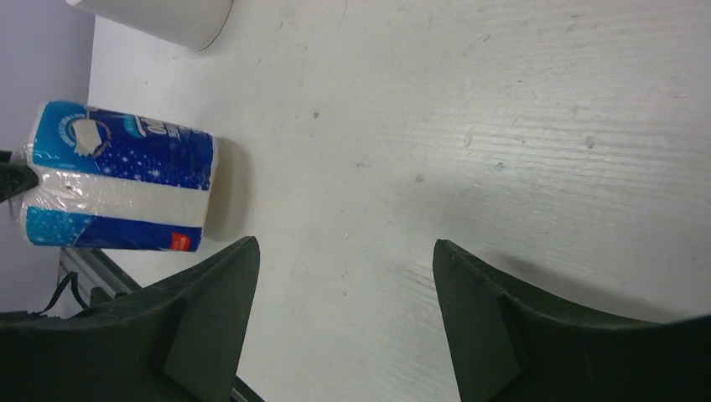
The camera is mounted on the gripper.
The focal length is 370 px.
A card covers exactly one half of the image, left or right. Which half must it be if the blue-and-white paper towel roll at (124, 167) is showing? Right
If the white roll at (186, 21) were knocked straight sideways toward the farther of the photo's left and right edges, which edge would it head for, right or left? Right
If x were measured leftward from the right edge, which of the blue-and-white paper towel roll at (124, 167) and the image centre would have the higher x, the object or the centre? The object
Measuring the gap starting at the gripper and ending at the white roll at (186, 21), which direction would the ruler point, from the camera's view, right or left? Left
